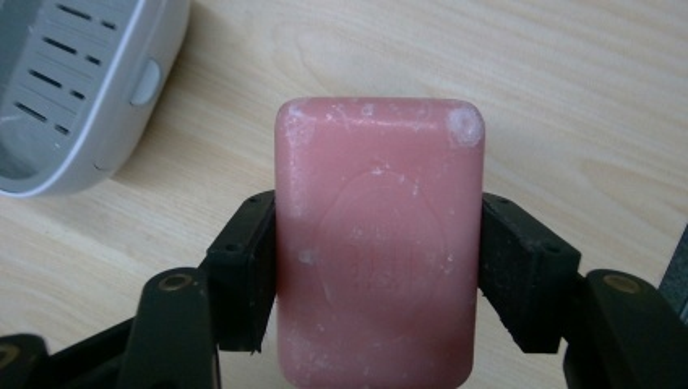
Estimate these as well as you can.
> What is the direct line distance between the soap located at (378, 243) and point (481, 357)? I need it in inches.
My estimate is 5.1 inches.
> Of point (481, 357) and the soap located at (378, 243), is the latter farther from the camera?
no
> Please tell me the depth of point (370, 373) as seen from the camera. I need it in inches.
Looks like 3.4 inches.
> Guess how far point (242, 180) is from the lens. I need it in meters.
Estimated at 0.181 meters.
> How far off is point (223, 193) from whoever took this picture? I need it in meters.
Somewhere near 0.182 meters.
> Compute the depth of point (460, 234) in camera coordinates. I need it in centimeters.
It's roughly 8.3 centimeters from the lens.
